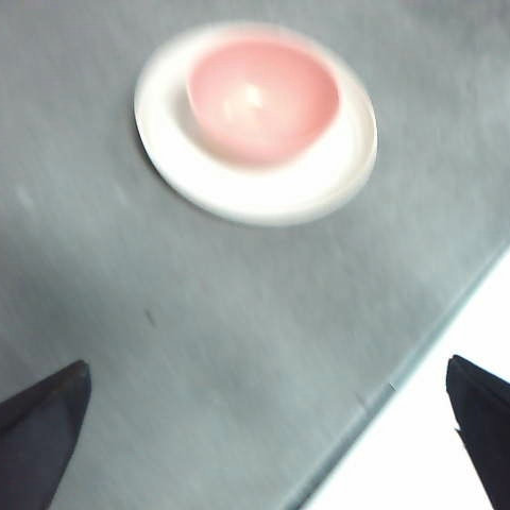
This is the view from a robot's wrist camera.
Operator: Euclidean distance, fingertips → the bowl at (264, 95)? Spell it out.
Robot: fourteen inches
